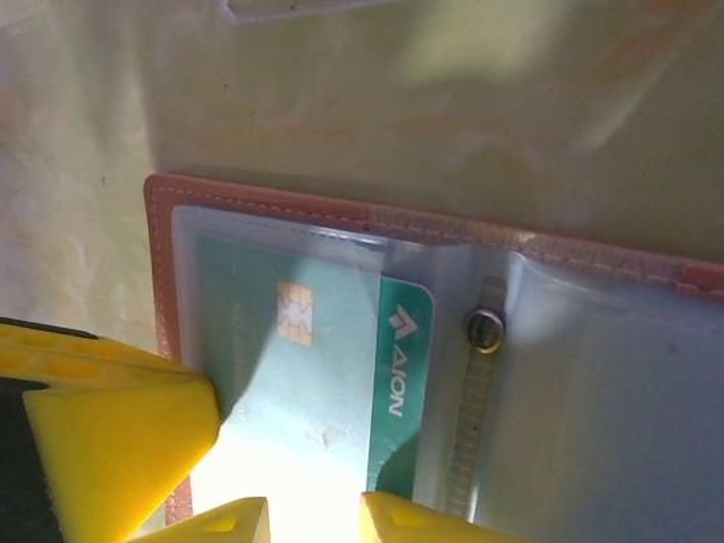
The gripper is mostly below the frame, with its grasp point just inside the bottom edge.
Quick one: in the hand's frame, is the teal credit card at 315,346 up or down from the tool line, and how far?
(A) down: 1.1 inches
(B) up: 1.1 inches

B

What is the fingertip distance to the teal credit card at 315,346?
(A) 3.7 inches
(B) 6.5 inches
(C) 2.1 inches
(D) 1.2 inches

D

